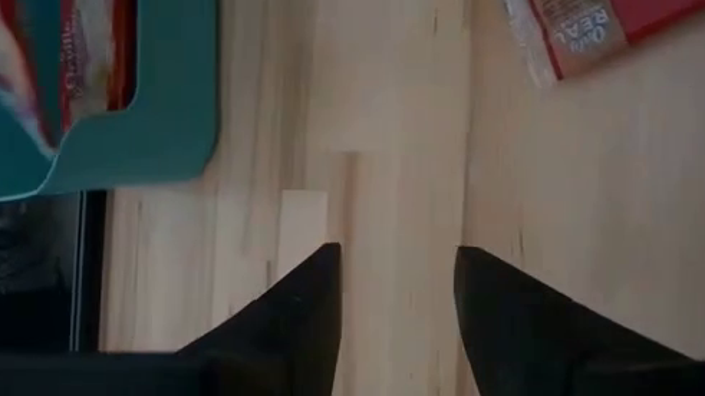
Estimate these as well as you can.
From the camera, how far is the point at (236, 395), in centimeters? about 4.0 centimeters
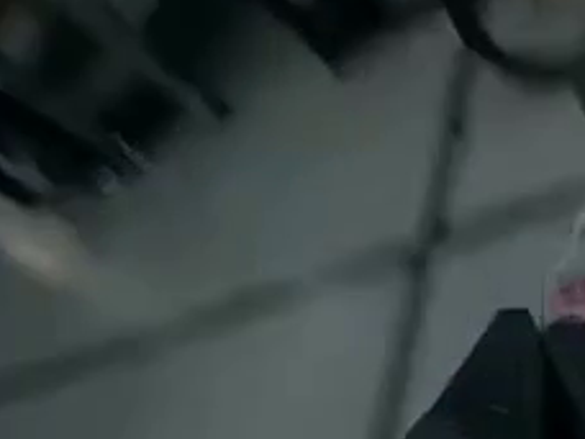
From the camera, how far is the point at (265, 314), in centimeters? about 230.9 centimeters
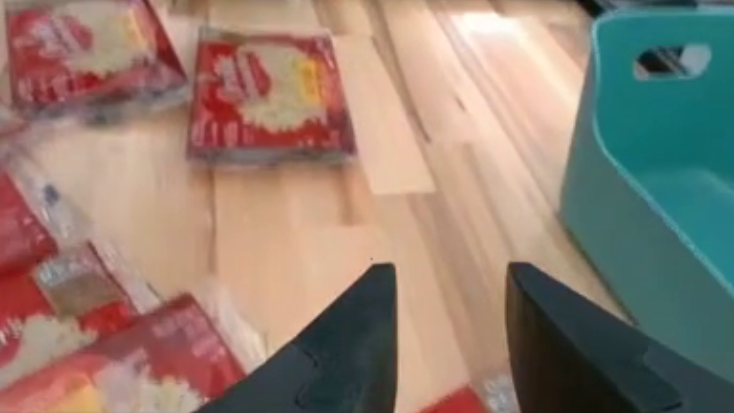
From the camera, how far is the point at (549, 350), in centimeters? about 8.2 centimeters
